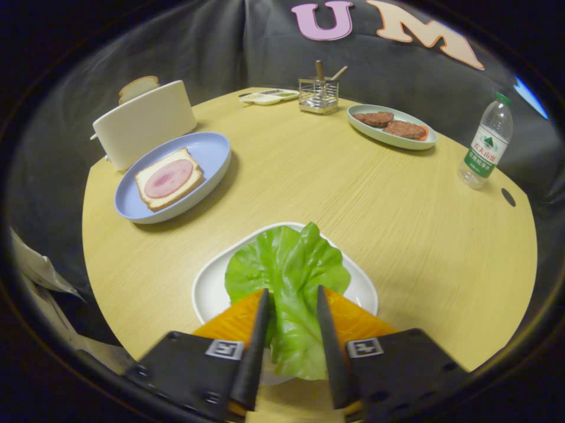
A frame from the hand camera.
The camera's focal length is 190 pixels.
### the camera and the spot at column 359, row 228 more than 0.1 m apart? Reply YES or NO.
YES

### what is distance of the spot at column 429, row 265 to the camera
In meters, please. No need to be exact. Digits only.
0.16

### Please tell me the depth of the spot at column 218, row 333 as seen from the camera. In meters, please. No need to be exact. Digits only.
0.08

### So how far away from us is the spot at column 265, row 310 in this picture (meters)? No need to be exact. Digits only.
0.11

### What is the direct line distance between the spot at column 218, row 333 and the spot at column 279, row 333 (meters)? No need to be exact. Digits only.
0.04

### Check: the spot at column 279, row 333 nearer than 0.2 m to camera? Reply YES or NO.
YES

### What's the spatial distance between the spot at column 265, row 310 and the spot at column 429, row 265 (meters)? No need to be exact. Digits only.
0.18

### Which is the far one, the spot at column 207, row 299 or the spot at column 156, row 114?
spot at column 156, row 114

